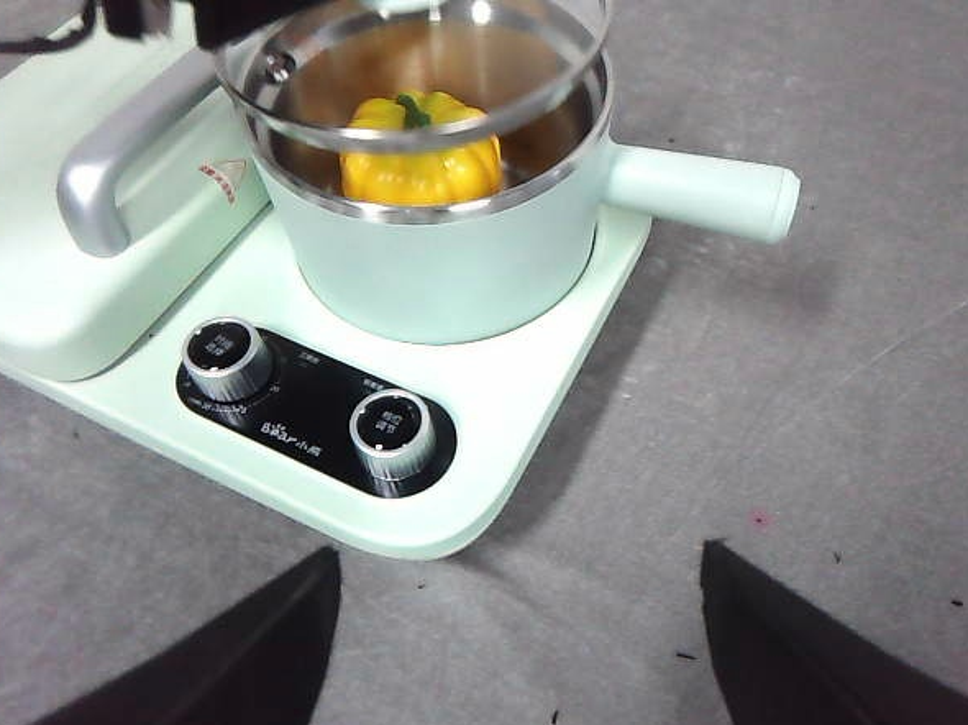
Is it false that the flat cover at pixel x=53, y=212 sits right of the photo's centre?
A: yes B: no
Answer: A: yes
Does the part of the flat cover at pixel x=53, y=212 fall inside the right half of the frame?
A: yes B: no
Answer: B: no
